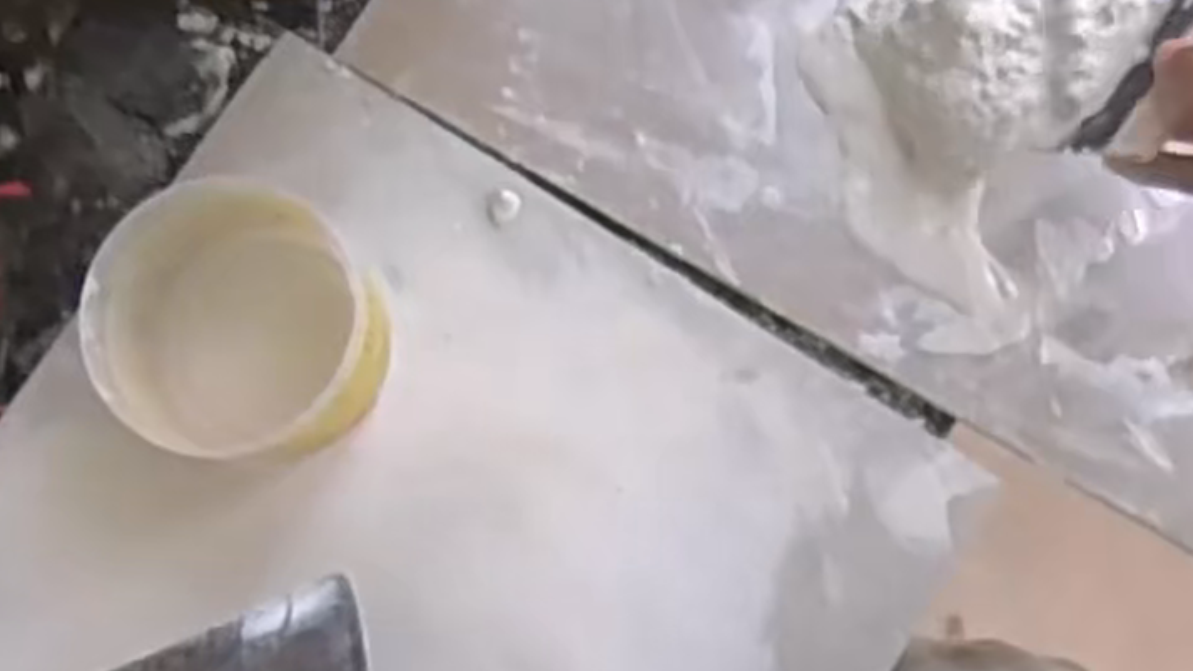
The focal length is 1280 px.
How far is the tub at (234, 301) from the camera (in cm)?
57.4
